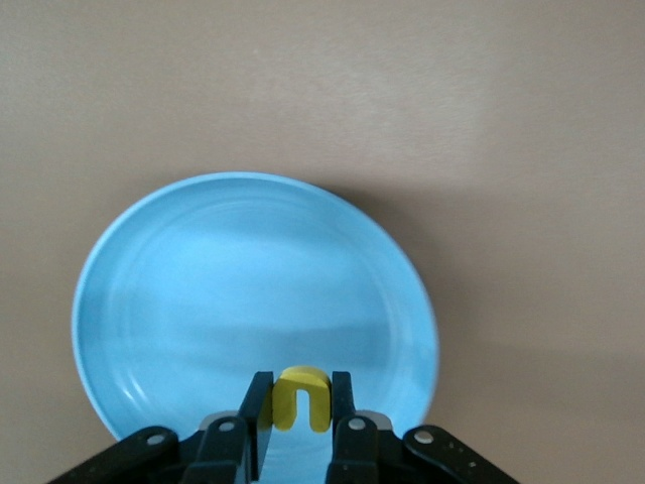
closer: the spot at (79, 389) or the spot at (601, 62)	The spot at (601, 62)
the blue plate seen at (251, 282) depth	0.220 m
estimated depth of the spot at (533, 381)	0.230 m
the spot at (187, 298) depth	0.224 m
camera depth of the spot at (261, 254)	0.216 m
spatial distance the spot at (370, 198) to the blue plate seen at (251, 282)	0.081 m
